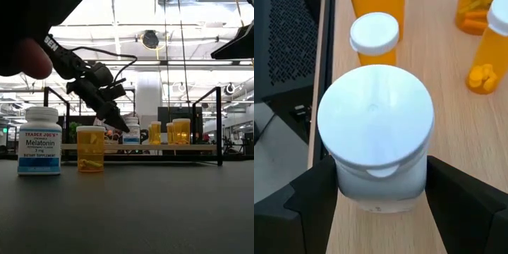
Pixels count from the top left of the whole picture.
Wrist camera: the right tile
fingertip centering move for the white bottle at 375,127 ... 0.5 cm to the left / 3.1 cm up
fingertips to the cap at 343,185 ... 2.4 cm
